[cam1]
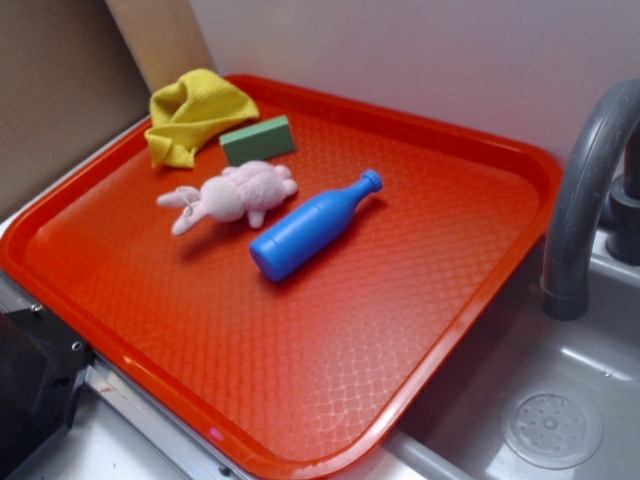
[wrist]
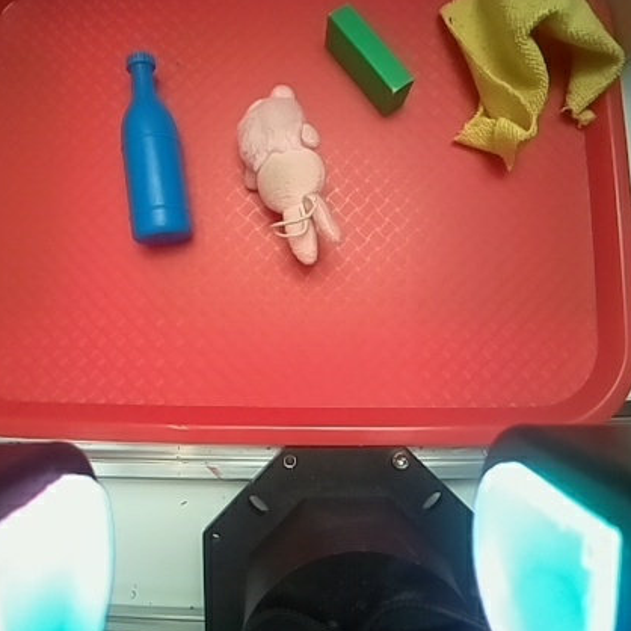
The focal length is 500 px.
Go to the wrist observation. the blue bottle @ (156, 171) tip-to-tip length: 114 mm
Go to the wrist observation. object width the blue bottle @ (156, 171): 33 mm
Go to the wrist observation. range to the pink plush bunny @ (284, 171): 257 mm
